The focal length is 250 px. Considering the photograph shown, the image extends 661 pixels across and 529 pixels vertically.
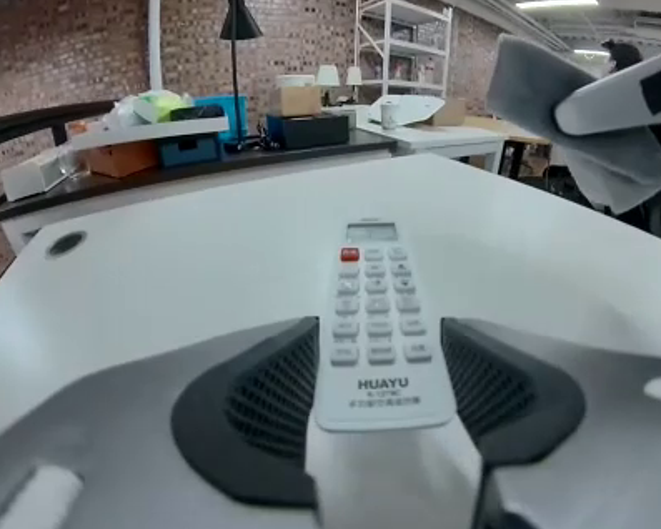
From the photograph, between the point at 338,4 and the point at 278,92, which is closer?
the point at 278,92

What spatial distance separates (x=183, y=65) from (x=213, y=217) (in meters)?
2.44

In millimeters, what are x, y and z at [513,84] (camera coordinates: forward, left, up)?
(96, -107, 101)

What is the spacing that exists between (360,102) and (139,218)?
9.152ft

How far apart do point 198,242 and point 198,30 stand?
255.8cm

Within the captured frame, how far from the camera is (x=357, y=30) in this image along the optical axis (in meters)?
1.87

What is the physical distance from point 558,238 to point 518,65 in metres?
0.23

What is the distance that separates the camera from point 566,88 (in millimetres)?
80

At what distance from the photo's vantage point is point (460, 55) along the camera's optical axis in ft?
7.90

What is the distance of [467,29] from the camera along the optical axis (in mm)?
2165

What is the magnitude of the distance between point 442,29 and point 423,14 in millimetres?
651

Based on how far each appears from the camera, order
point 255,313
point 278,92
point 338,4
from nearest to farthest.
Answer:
point 255,313, point 278,92, point 338,4

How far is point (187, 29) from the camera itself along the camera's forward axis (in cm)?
145.8

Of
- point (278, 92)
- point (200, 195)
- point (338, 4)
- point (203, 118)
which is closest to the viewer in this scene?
point (200, 195)

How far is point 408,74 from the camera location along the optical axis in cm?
231.6

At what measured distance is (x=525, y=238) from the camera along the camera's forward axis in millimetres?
233

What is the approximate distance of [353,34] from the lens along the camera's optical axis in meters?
1.93

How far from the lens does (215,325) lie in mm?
179

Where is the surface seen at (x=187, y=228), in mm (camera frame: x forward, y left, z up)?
(284, 170, 35)

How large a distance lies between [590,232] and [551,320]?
20.2 centimetres

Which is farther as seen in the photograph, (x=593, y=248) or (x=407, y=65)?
(x=407, y=65)

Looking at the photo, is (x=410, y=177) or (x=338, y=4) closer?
(x=410, y=177)

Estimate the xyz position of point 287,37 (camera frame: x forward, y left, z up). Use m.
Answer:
(1.784, 0.512, 2.132)
